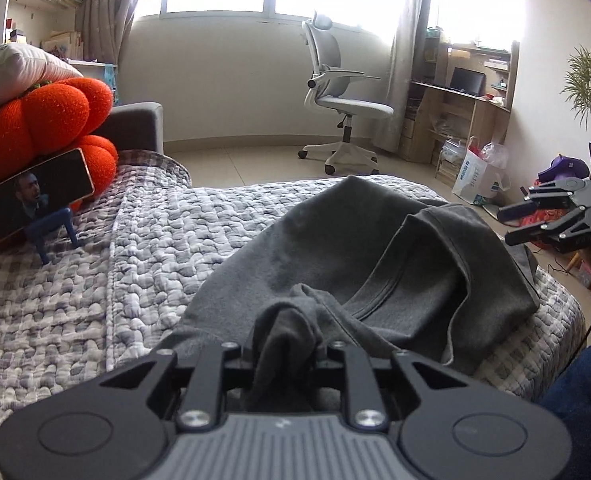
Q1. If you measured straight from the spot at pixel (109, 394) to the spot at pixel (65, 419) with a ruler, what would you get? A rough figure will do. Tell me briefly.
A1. About 15mm apart.

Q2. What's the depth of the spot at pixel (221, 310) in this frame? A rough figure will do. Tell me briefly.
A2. Maybe 215mm.

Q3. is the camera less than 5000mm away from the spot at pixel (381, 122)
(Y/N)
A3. Y

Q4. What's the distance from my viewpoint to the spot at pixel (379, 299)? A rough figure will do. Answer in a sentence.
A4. It's roughly 236mm from the lens.

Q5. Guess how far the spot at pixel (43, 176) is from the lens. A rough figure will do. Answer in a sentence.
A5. The camera is 292mm from the spot at pixel (43, 176).

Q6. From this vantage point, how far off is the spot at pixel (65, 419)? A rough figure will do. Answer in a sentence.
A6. It's about 45mm away.

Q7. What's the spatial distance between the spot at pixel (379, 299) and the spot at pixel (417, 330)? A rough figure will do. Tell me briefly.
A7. Best guess: 46mm.

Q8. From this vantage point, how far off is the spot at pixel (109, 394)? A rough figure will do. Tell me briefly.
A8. 58mm or so.

